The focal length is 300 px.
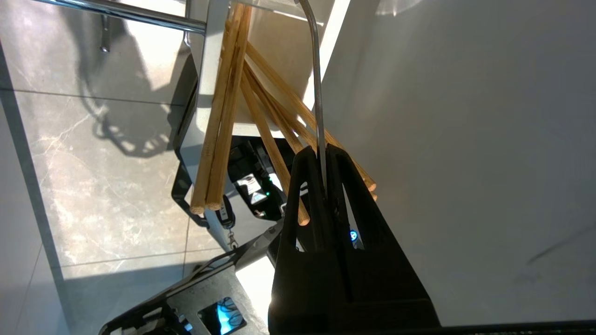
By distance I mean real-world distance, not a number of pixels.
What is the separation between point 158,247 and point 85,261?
20.9 centimetres

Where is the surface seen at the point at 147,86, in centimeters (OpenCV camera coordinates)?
(-34.8, -19.7, 69.7)

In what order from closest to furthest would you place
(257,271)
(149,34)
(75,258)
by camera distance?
(257,271), (149,34), (75,258)

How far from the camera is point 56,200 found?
30.82 inches

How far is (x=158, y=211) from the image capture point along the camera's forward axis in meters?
0.91

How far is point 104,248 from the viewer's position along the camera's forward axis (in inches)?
36.24

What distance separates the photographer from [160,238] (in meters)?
0.97

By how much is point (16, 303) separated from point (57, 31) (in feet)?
1.80

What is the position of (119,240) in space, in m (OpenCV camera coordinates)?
(-0.548, 0.214, 0.924)

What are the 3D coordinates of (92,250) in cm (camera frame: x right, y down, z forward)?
(-62.2, 24.2, 91.1)

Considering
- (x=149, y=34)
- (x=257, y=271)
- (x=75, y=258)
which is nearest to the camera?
(x=257, y=271)

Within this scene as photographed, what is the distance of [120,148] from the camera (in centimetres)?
76.0

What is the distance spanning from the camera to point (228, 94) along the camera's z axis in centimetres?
19.5

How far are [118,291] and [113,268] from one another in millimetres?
125

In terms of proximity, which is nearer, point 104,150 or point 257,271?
point 257,271

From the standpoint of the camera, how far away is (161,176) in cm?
84.2

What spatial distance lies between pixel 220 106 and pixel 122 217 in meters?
0.85

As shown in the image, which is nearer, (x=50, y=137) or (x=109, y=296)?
(x=50, y=137)

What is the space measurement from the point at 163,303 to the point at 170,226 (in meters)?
0.58

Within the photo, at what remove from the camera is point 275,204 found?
2.382 ft

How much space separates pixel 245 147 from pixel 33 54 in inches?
17.77

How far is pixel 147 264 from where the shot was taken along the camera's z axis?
1.02 metres
